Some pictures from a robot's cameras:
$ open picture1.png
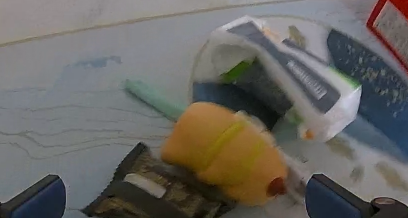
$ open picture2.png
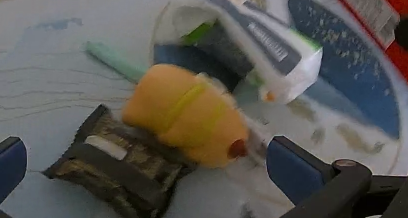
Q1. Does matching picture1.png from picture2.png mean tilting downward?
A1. no

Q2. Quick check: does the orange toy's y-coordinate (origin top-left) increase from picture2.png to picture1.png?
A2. yes

